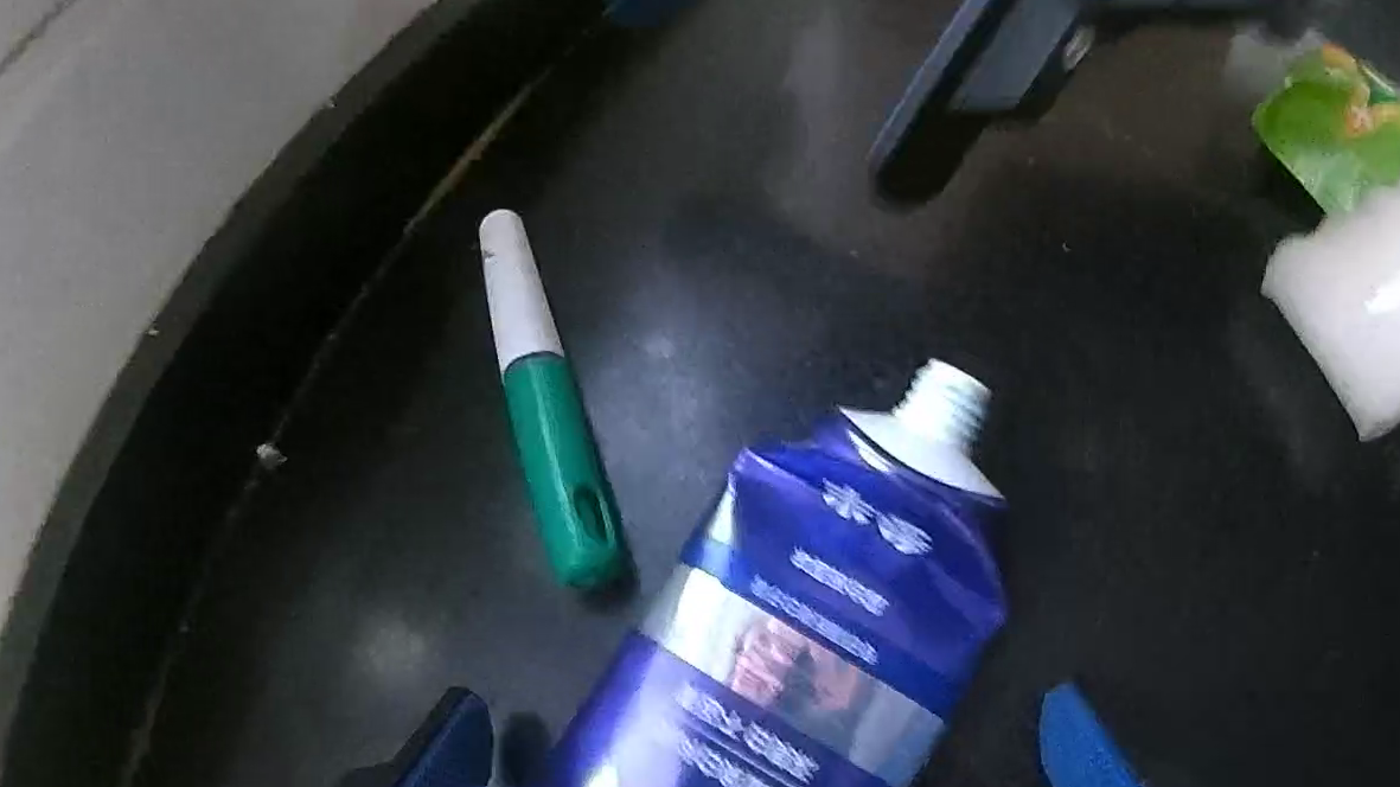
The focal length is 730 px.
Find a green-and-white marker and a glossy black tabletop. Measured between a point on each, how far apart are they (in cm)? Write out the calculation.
Green-and-white marker: at (545, 423), depth ≈ 13.5 cm
Glossy black tabletop: at (1169, 460), depth ≈ 13.7 cm
Offset across the image ≈ 12.8 cm
Depth offset = 13.7 - 13.5 = 0.2 cm
Distance = √(offset across the image² + depth offset²) = √(12.8² + 0.2²) = 12.8 cm
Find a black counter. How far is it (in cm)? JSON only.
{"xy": [1169, 578], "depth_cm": 12.7}
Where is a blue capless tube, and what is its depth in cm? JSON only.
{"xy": [742, 744], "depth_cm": 10.8}
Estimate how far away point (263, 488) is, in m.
0.148
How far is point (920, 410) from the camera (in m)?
0.118
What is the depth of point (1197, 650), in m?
0.120
